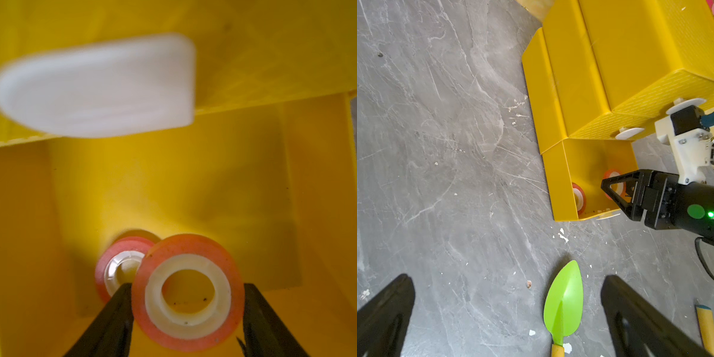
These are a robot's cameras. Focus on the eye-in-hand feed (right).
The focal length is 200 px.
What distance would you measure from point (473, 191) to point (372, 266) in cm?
14.9

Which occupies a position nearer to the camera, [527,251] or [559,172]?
[527,251]

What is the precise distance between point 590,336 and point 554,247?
142 mm

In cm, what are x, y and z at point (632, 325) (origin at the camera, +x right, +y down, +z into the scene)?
(3.4, 5.0, 8.1)

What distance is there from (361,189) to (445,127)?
138mm

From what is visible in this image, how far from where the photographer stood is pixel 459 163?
291 mm

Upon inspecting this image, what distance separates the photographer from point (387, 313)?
73 millimetres

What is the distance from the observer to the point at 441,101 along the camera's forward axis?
0.30m

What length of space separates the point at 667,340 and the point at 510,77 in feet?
1.34

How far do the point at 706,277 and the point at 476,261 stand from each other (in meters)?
0.62

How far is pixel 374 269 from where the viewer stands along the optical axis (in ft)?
0.67

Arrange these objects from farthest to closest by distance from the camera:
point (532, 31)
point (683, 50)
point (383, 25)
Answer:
1. point (532, 31)
2. point (383, 25)
3. point (683, 50)

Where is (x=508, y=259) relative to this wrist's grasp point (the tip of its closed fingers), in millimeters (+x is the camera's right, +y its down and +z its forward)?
(-27, 65, 203)

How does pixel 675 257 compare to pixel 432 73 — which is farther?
pixel 675 257

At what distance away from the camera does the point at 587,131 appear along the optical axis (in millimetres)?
310

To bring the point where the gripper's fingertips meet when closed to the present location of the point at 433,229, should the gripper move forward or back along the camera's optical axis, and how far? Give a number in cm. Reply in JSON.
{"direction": "forward", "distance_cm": 15.4}

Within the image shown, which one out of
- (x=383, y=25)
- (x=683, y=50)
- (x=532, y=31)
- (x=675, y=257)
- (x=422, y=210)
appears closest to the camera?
(x=683, y=50)

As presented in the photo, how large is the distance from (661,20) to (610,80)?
64mm

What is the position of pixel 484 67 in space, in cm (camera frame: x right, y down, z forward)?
(-9.7, -19.5, 35.9)

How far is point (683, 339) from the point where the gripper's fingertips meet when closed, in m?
0.06

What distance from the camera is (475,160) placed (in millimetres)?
306

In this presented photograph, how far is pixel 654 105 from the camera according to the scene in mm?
275

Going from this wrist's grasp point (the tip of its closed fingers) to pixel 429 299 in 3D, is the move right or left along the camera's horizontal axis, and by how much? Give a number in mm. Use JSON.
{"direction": "left", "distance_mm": 115}

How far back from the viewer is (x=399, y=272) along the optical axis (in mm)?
217

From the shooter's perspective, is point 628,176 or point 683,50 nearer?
point 683,50

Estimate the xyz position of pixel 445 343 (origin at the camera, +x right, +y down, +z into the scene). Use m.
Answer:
(-0.109, 0.184, 0.229)

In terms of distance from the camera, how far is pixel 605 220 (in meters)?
0.44
